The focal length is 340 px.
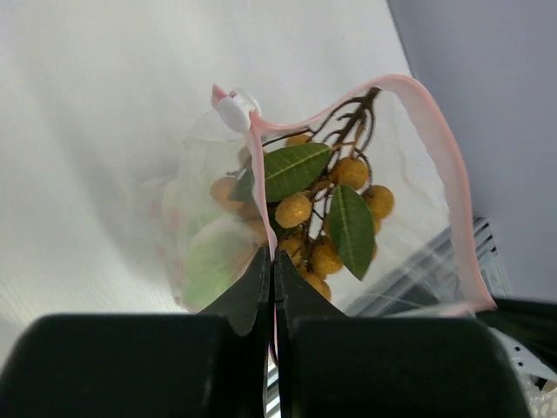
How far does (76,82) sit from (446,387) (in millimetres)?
444

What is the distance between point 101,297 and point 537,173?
2.402 ft

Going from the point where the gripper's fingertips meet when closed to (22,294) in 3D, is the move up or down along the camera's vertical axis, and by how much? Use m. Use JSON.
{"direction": "down", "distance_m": 0.064}

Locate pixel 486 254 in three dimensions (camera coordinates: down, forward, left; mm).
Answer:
(92, 727, -446)

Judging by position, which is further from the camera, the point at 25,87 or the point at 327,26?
the point at 327,26

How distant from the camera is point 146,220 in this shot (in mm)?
400

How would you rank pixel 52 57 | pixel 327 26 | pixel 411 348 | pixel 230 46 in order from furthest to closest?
pixel 327 26 > pixel 230 46 > pixel 52 57 > pixel 411 348

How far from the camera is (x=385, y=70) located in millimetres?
603

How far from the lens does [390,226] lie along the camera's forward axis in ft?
1.948

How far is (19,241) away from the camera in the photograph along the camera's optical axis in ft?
1.117

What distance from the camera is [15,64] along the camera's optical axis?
1.127ft

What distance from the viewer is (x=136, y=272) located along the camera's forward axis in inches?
15.46

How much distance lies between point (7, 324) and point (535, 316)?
1.433ft

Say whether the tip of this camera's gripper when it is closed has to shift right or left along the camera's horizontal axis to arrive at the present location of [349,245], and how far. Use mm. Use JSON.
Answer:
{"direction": "right", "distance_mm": 41}

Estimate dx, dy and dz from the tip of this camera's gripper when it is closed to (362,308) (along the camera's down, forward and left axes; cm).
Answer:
(13.9, 40.7, -13.8)

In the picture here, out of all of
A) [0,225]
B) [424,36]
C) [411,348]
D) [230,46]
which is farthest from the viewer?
[424,36]

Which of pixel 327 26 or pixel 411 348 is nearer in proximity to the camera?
pixel 411 348

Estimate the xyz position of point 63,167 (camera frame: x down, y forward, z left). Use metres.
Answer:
(-0.048, 0.361, 0.233)

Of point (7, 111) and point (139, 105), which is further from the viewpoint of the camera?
point (139, 105)

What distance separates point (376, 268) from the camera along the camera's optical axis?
1.883 ft

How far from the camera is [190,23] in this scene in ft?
1.421

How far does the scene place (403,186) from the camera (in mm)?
610

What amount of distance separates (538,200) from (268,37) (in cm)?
57.5

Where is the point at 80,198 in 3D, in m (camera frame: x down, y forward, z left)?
(-0.015, 0.367, 0.218)

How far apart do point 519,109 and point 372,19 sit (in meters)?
0.304

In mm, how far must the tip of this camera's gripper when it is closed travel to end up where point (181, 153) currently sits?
311

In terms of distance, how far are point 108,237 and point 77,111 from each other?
142 millimetres
